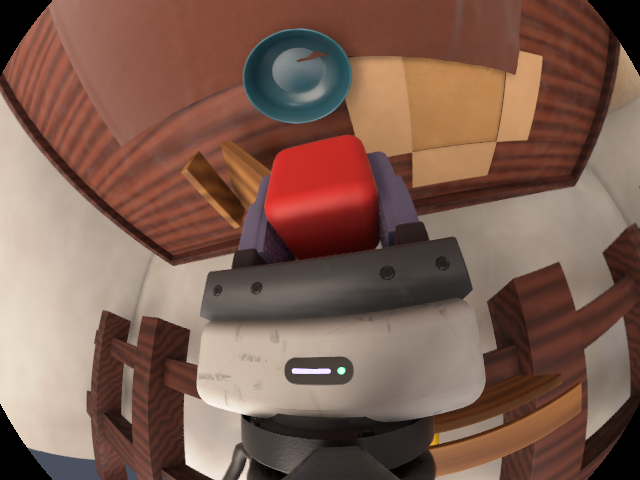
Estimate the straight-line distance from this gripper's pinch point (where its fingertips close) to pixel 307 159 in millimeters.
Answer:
33

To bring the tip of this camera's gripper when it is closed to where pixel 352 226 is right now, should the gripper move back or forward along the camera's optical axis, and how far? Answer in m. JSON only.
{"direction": "back", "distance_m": 0.034}

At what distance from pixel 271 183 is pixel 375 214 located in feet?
0.16

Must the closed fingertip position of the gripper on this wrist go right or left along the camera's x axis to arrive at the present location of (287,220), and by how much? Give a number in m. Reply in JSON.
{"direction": "left", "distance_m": 0.018}

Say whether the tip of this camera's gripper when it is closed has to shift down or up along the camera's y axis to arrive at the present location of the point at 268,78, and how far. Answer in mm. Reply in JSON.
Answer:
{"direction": "up", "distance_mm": 218}

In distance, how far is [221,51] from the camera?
220mm

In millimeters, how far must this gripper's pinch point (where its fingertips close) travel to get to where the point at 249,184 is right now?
204

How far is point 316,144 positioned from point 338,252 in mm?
57

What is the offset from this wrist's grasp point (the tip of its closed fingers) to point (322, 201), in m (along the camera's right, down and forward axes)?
(-0.004, 0.017, -0.044)

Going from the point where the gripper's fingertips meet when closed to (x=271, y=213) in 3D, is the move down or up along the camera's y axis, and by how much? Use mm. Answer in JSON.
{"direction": "down", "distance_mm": 21}

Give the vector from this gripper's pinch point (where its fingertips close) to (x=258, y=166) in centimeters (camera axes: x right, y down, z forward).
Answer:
(-8.4, -6.3, 13.5)

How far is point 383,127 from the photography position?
13.77 inches

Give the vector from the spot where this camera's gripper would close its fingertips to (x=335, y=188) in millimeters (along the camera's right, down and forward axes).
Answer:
(1, 12, -46)

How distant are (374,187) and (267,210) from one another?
0.04 m

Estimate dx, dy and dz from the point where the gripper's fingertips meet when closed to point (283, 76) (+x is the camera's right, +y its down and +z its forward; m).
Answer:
(-0.062, -0.222, 0.140)

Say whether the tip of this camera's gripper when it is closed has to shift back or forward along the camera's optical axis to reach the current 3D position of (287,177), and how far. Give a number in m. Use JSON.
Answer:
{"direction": "back", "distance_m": 0.035}

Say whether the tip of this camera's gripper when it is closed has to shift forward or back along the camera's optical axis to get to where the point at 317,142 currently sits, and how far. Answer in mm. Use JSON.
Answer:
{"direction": "back", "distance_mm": 24}

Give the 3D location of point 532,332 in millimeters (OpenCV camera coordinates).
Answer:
(400, 174, 239)

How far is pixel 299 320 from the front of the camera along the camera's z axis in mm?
63

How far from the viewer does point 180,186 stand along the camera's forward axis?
0.46 m
